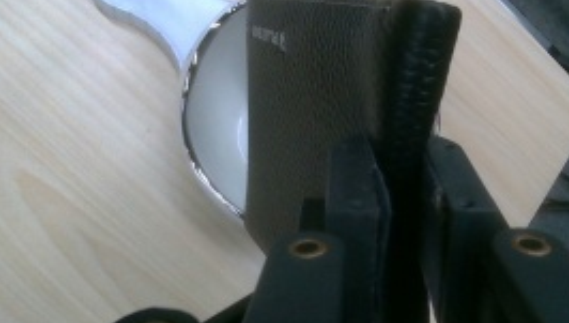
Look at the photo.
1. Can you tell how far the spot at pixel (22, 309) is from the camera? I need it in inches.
10.6
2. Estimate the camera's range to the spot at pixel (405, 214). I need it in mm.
91
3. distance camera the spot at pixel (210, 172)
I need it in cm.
23.9
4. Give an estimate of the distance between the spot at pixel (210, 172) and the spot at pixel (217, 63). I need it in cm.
5.5
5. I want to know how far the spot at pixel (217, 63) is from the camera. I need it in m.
0.237
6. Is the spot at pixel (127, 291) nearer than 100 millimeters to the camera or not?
no
